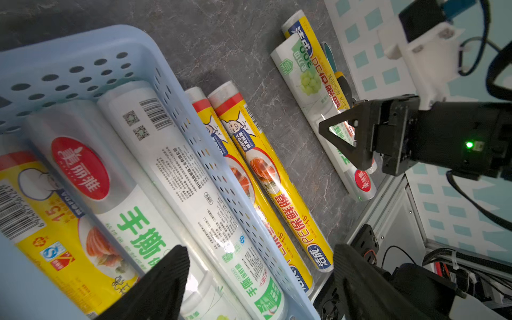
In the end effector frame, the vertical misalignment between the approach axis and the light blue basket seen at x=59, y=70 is 8.2 cm up.
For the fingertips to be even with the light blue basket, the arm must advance 6.1 cm.
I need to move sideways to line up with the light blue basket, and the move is 12.5 cm left.
